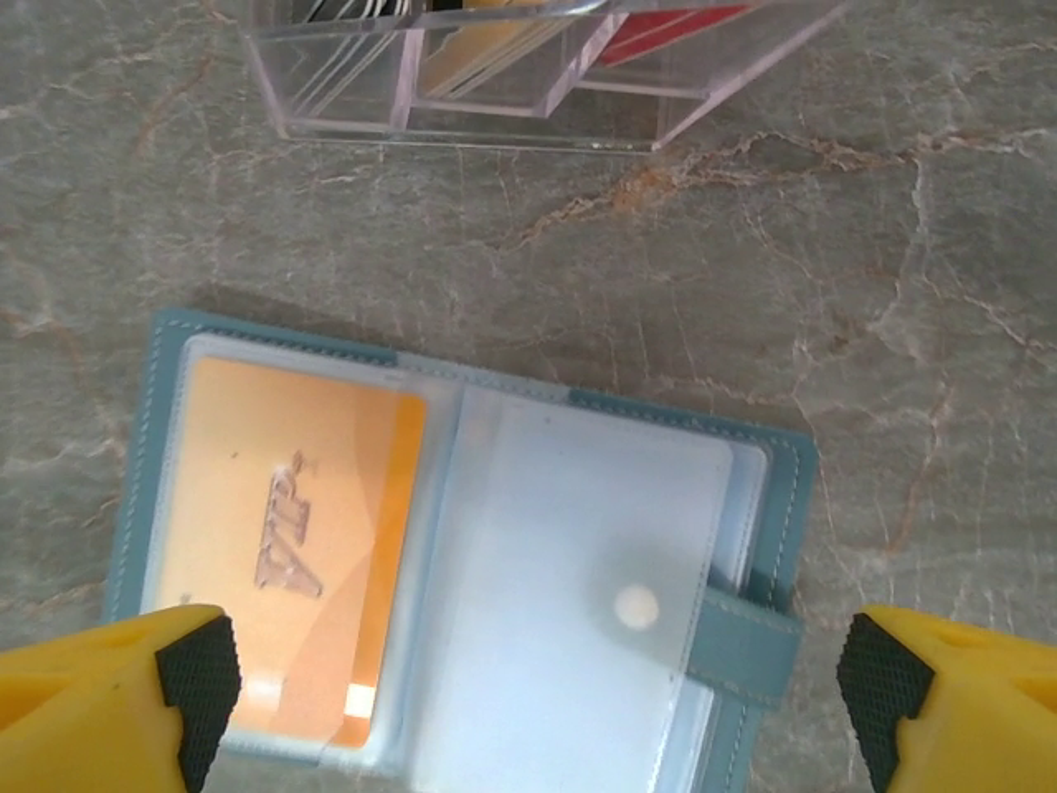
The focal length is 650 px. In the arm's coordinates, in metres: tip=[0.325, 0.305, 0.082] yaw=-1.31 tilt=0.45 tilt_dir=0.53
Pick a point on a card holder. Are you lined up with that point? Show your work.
Card holder: pixel (585, 603)
Spot straight below the gripper: (566, 543)
Gap right in the picture: about 0.004 m
Gap up in the picture: about -0.013 m
Picture right, in the arm's axes = (cos(yaw), sin(yaw)) = (cos(-1.31), sin(-1.31)) = (0.258, -0.966)
Picture up, in the arm's axes = (-sin(yaw), cos(yaw)) = (0.966, 0.258)
Move = gap right * picture right + gap up * picture up = 0.004 * (0.258, -0.966) + (-0.013) * (0.966, 0.258) = (-0.012, -0.007) m
New position = tip + move = (0.325, 0.305) + (-0.012, -0.007) = (0.313, 0.298) m
Distance to move = sqrt((-0.012)^2 + (-0.007)^2) = 0.014 m
Lined up (within 0.02 m)? 0.014 < 0.02, so yes
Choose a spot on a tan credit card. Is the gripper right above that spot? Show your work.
Tan credit card: pixel (291, 479)
Spot straight below the gripper: (566, 543)
Gap right in the picture: about -0.064 m
Gap up in the picture: about 0.014 m
Picture right, in the arm's axes = (cos(yaw), sin(yaw)) = (cos(-1.31), sin(-1.31)) = (0.258, -0.966)
Picture up, in the arm's axes = (-sin(yaw), cos(yaw)) = (0.966, 0.258)
Move = gap right * picture right + gap up * picture up = -0.064 * (0.258, -0.966) + 0.014 * (0.966, 0.258) = (-0.003, 0.065) m
New position = tip + move = (0.325, 0.305) + (-0.003, 0.065) = (0.322, 0.370) m
Distance to move = sqrt((-0.003)^2 + 0.065^2) = 0.065 m
Lined up (within 0.02 m)? 0.065 >= 0.02, so no
